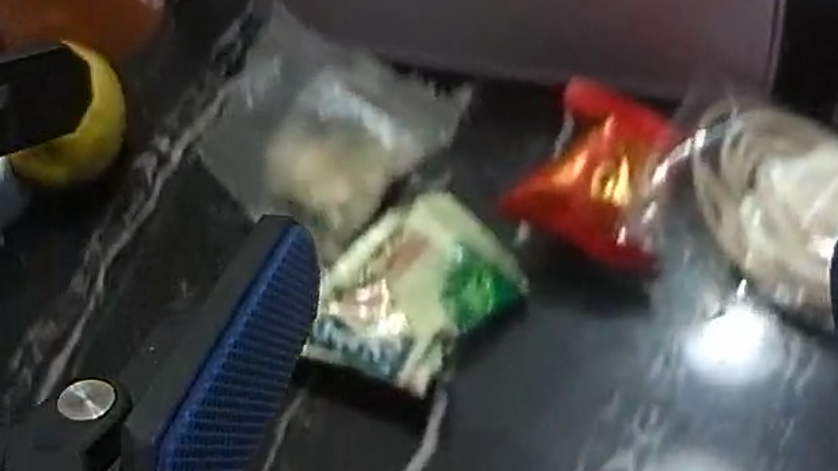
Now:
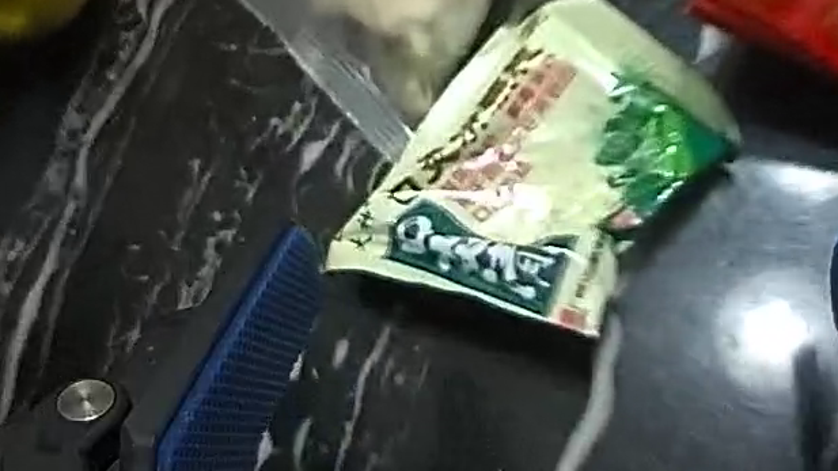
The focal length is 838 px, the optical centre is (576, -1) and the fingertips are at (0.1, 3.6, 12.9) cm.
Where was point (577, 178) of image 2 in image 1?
[425, 307]
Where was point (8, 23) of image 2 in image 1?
[52, 172]
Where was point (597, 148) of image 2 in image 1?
[439, 290]
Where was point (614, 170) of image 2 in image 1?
[448, 303]
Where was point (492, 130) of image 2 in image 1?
[376, 274]
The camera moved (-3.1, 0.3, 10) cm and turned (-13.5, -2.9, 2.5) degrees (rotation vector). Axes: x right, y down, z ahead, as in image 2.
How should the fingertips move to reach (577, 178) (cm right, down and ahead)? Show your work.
In image 1: (425, 307)
Lens distortion: too large to triangulate
Depth by eye: about 15.4 cm
Right of the camera = (x - centre x) * depth / focal length = (577 - 576) * 15.4 / 838 = 0.0 cm
Down from the camera = (y - centre y) * depth / focal length = (178 - (-1)) * 15.4 / 838 = 3.3 cm
Offset = (right, down, depth) - fingertips = (0.0, 3.3, 15.4) - (0.1, 3.6, 12.9) = (-0.1, -0.3, 2.5) cm
Would the fingertips close on that exact spot? no
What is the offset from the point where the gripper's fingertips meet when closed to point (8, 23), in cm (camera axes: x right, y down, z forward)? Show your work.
In image 1: (52, 172)
Lens distortion: too large to triangulate
Depth by eye: about 18.8 cm
Right of the camera: about -15.3 cm
Down from the camera: about 0.7 cm
Offset = (right, down, depth) - fingertips = (-15.3, 0.7, 18.8) - (0.1, 3.6, 12.9) = (-15.4, -2.9, 5.9) cm
Would the fingertips close on that exact spot? no
